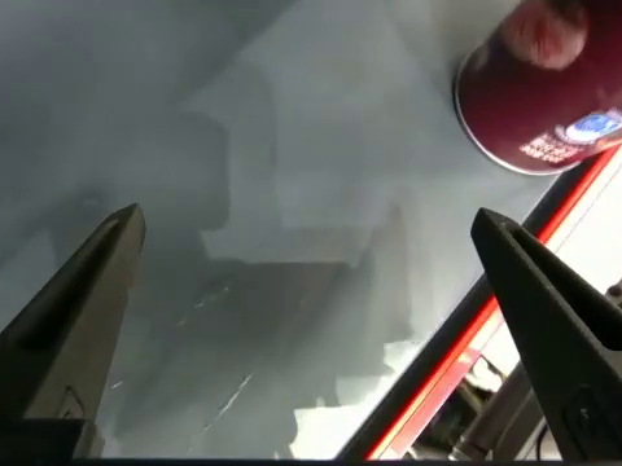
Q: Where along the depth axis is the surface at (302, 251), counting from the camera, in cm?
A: 16.6
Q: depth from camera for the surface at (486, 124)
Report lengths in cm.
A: 17.4
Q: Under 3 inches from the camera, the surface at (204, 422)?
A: No
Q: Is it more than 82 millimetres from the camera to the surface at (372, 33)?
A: Yes
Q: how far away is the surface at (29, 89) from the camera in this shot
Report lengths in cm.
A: 16.1
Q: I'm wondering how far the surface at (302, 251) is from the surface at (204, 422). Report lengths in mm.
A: 71
